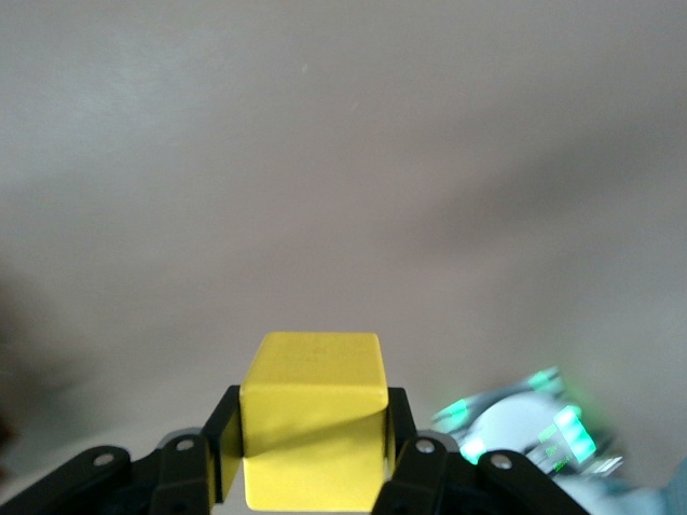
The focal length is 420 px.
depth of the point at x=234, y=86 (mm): 463
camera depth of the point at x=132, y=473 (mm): 110
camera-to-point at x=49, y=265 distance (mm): 540
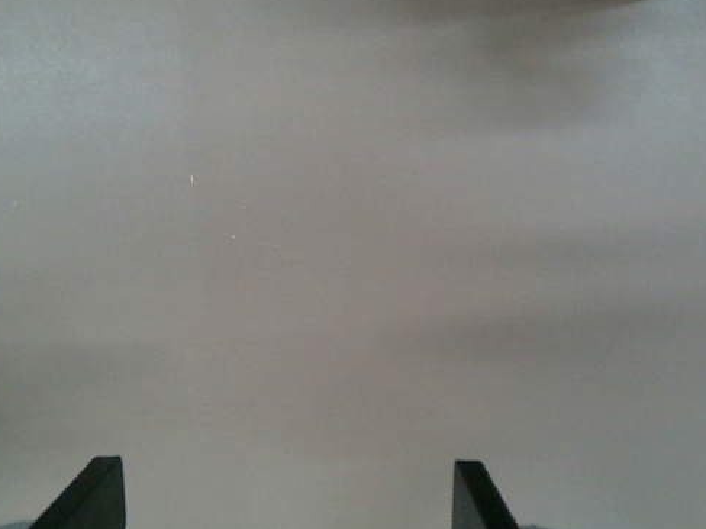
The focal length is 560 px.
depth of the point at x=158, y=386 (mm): 581
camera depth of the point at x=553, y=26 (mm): 518
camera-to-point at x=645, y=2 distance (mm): 517
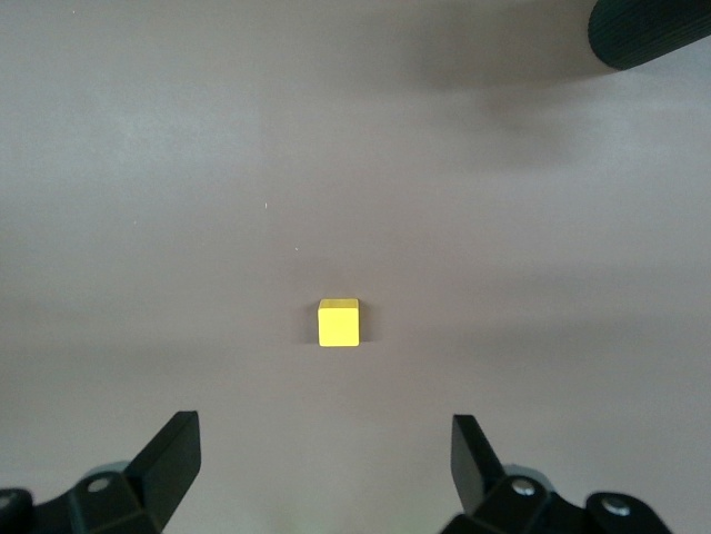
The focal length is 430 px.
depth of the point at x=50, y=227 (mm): 562
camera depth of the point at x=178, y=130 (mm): 537
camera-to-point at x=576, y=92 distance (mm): 526
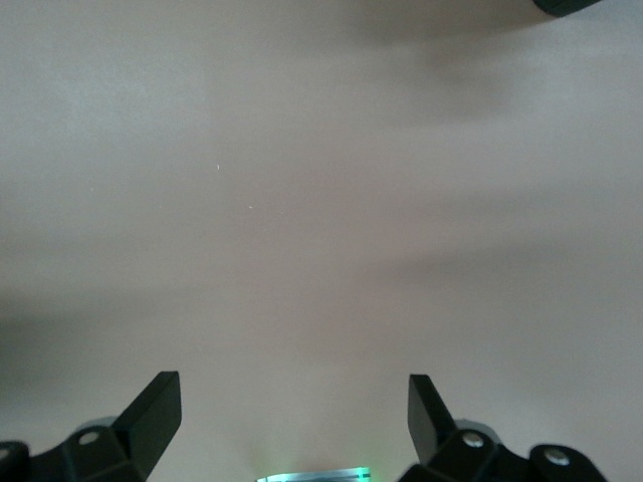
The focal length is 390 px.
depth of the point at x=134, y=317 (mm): 576
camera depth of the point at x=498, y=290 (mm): 581
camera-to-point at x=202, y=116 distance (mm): 499
